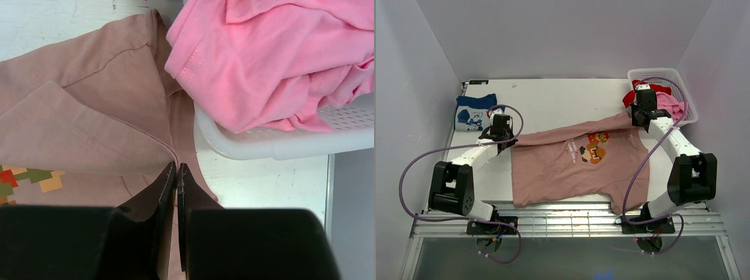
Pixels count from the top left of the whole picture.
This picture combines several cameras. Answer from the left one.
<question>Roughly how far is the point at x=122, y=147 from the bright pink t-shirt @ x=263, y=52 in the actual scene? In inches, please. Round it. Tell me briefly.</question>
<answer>5 inches</answer>
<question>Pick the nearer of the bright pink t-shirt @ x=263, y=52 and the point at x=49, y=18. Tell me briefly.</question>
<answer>Going with the bright pink t-shirt @ x=263, y=52.</answer>
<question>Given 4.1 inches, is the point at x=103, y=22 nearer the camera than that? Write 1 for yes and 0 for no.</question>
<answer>0</answer>
